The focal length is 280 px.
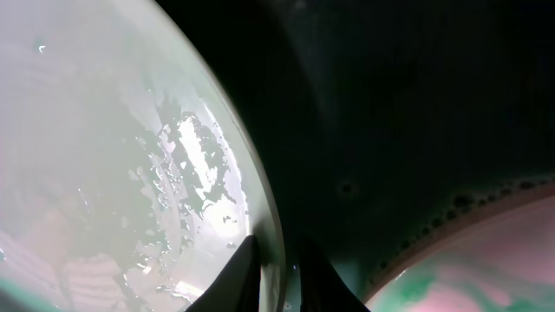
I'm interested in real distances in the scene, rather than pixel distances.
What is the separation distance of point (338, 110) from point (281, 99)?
0.055ft

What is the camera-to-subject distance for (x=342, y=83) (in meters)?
0.078

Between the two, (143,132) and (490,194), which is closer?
(490,194)

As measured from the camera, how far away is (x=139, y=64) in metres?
0.092

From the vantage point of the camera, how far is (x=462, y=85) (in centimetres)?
7.1

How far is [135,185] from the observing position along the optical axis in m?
0.111

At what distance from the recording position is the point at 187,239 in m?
0.112

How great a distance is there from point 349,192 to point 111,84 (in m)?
0.089

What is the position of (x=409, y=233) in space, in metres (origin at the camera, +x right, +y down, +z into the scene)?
(0.042, 0.025, 0.087)

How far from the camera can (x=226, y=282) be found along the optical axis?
65 millimetres

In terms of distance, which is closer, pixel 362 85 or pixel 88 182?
pixel 362 85

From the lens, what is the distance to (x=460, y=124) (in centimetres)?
7.4

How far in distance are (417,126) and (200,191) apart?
7.5 cm

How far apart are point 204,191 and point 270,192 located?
2.6 centimetres

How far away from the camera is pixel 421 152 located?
0.258 feet

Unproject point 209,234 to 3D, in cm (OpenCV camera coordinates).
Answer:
(-2.5, 3.1, 10.8)

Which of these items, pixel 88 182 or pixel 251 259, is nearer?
pixel 251 259
